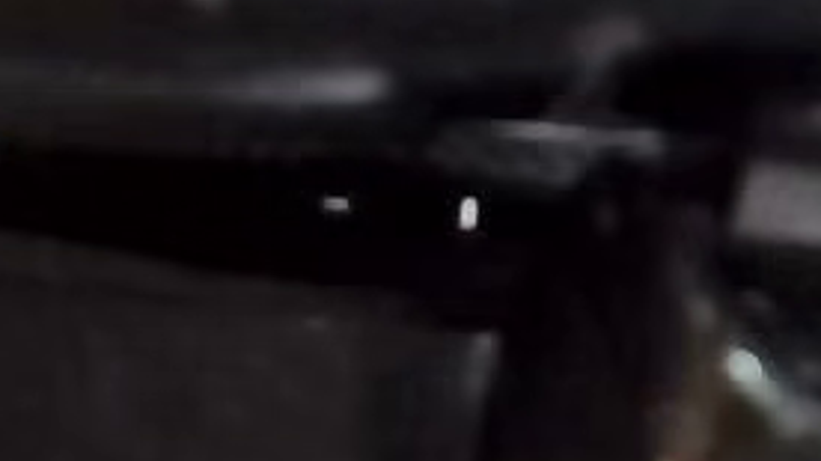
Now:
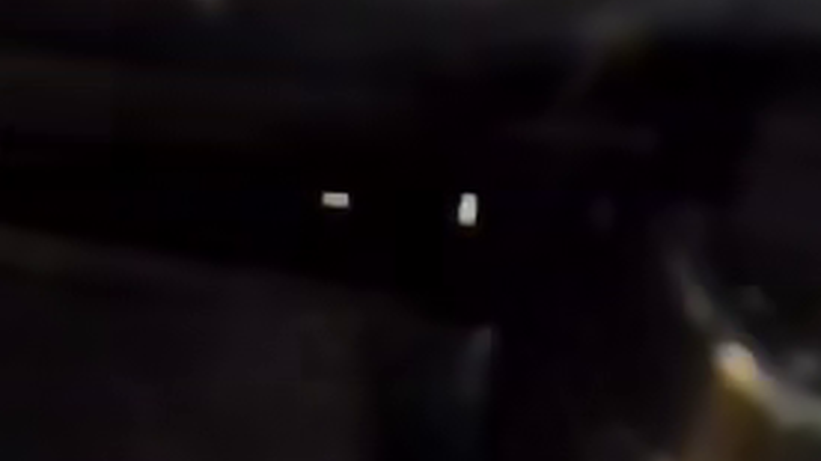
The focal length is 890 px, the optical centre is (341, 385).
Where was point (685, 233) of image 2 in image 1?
on the gripper
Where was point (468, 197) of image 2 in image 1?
on the gripper
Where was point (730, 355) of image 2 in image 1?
on the gripper
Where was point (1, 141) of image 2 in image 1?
on the gripper
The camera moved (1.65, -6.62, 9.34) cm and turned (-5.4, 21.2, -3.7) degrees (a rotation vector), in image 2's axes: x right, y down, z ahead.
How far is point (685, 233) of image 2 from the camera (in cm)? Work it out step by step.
In image 1: it moves with the camera, so can't triangulate
Depth: about 5.0 cm
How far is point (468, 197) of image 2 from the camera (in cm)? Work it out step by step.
In image 1: it moves with the camera, so can't triangulate
Depth: about 6.9 cm
